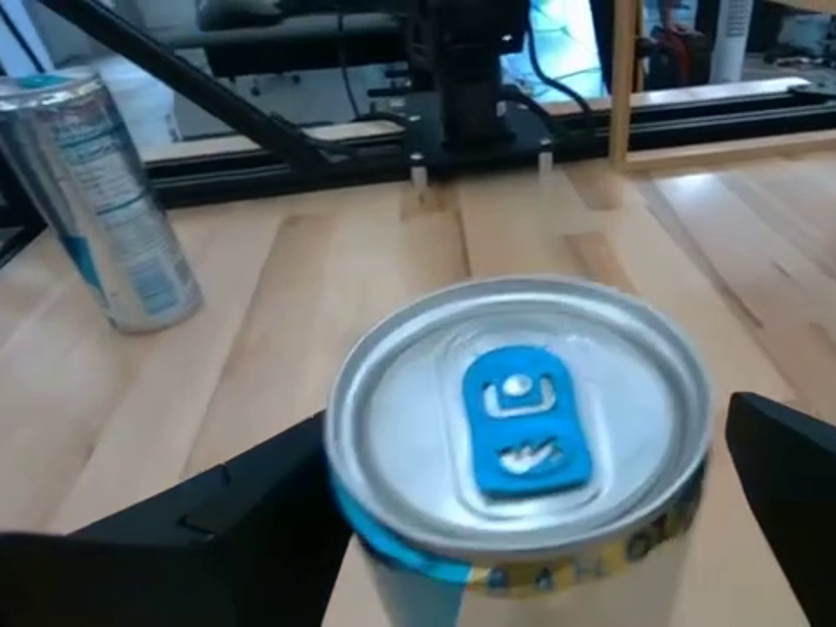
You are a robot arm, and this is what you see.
gripper tip distance to the can seen at (x=518, y=432): 3 cm.
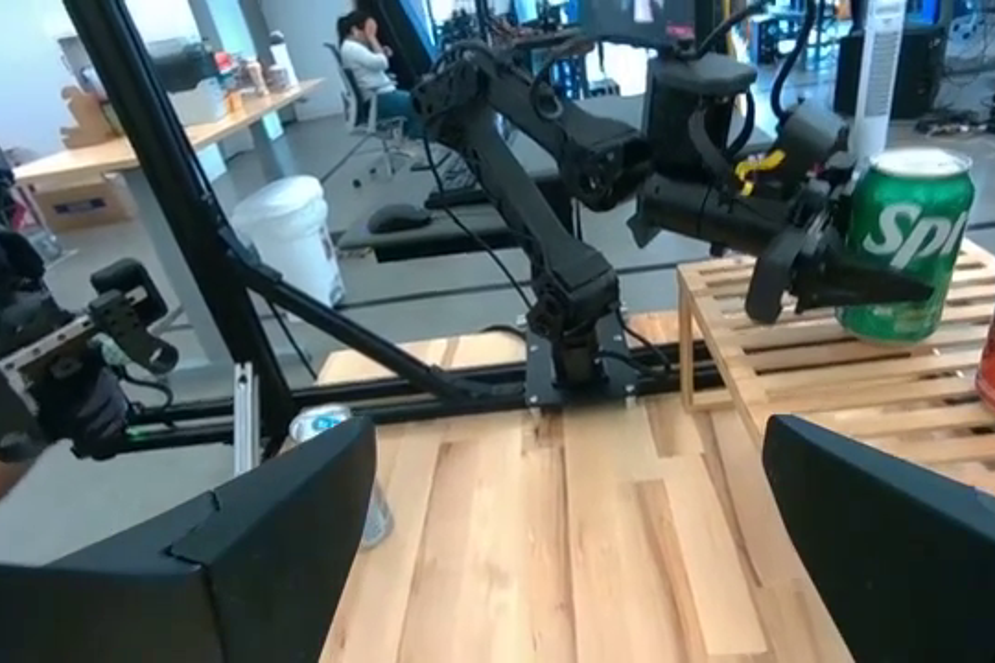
gripper tip distance to the green can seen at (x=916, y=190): 35 cm.
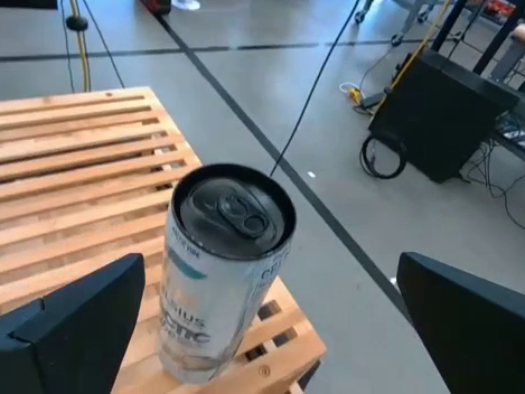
gripper tip distance to the can seen at (x=230, y=225): 5 cm.
